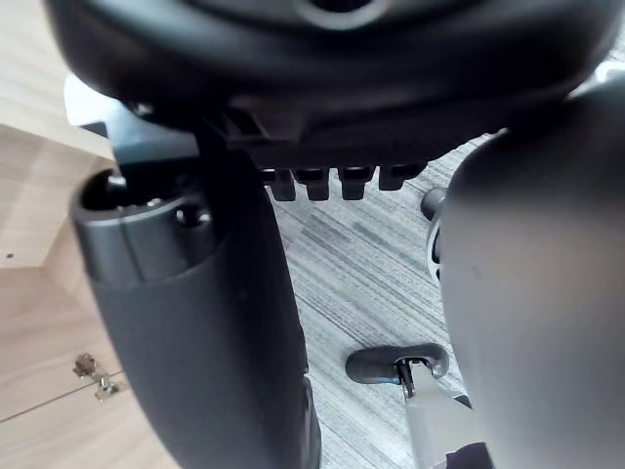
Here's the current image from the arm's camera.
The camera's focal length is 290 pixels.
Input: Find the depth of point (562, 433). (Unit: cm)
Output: 7 centimeters
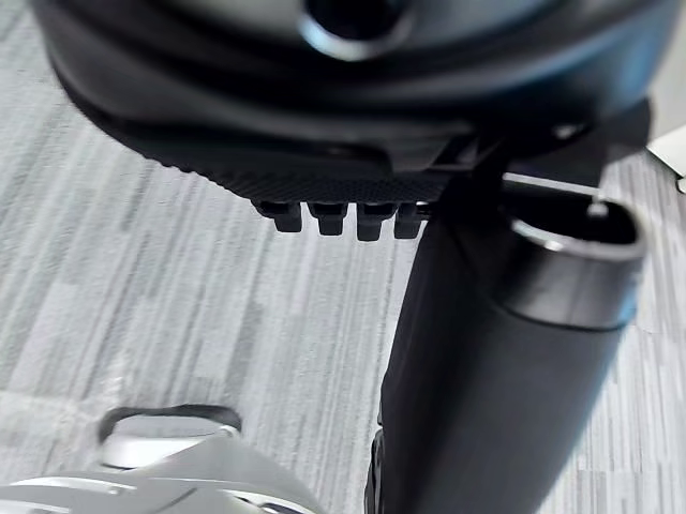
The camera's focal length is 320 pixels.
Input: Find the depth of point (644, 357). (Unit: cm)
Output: 114 centimeters
